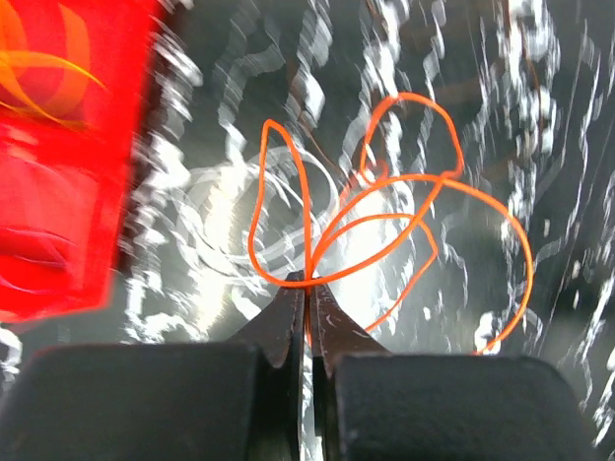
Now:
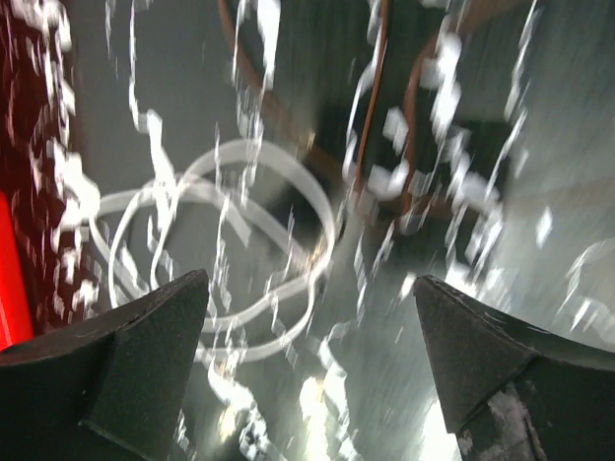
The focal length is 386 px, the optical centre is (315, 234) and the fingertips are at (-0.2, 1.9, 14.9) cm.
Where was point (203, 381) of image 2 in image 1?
[227, 300]
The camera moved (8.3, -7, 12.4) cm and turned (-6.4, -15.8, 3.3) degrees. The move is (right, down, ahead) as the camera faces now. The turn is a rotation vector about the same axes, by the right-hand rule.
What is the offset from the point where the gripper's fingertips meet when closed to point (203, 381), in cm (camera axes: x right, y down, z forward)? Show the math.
Match in image 1: (227, 300)
Lens distortion: small
With the camera's turn undone = (227, 300) rotated by (6.4, 15.8, -3.3) degrees = (338, 257)
Disparity in x = 338 - 203 = 135 px
Pixels from centre = 338 - 315 = 23 px
Depth = (focal length × move right - pixels from centre × move ahead) / disparity = (386 × 8.3 - 23 × 12.4) / 135 = (3203.8 - 285.2) / 135 = 2918.6 / 135 = 21.6 cm
Right of the camera = (x - centre x) × depth / focal length = (203 - 315) × 21.6 / 386 = -6.3 cm
Down from the camera = (y - centre y) × depth / focal length = (381 - 234) × 21.6 / 386 = 8.2 cm
Offset = (right, down, depth) - fingertips = (-6.3, 8.2, 21.6) - (-0.2, 1.9, 14.9) = (-6.1, 6.3, 6.7) cm
If I closed now, would that point be between the fingertips? no
